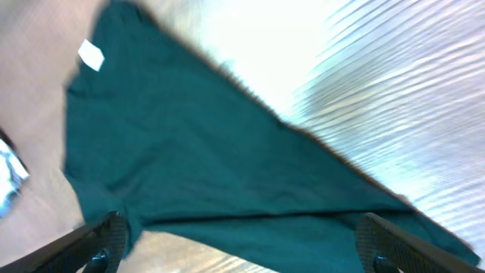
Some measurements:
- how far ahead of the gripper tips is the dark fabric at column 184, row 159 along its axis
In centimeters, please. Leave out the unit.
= 28.2
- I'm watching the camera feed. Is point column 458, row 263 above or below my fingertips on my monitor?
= below
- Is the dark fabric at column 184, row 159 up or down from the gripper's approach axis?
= down
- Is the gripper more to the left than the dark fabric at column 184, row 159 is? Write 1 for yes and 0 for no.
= 0
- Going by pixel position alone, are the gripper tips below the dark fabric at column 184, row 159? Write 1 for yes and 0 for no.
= 1
